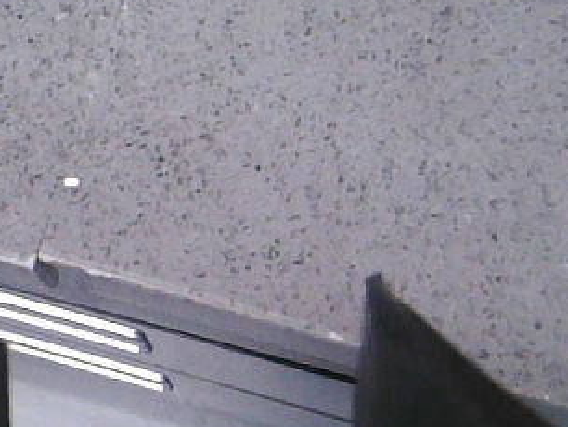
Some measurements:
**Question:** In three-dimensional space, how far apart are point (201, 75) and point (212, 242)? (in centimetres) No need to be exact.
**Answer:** 6 cm

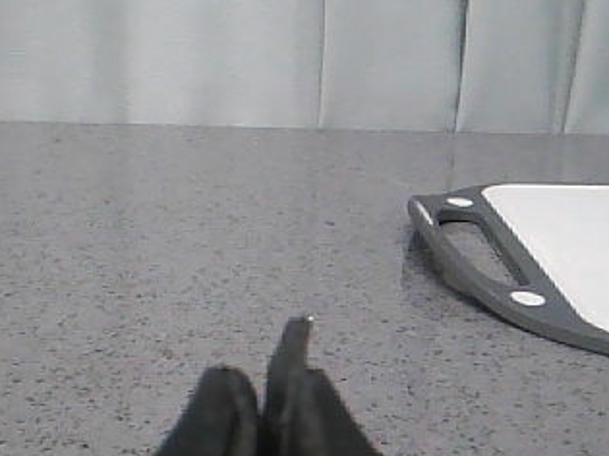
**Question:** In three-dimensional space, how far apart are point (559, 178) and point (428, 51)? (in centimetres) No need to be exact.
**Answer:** 18 cm

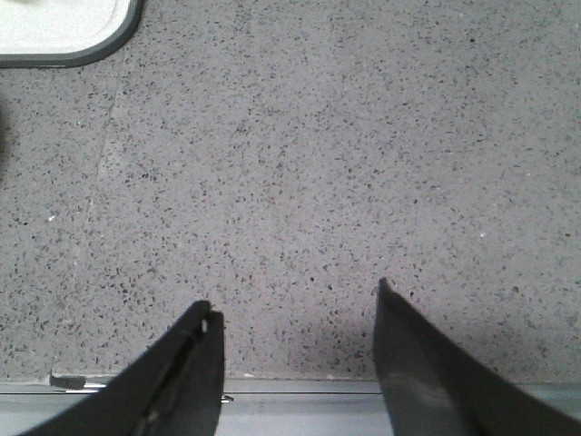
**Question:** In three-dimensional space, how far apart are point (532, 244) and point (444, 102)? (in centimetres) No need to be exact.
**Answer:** 10 cm

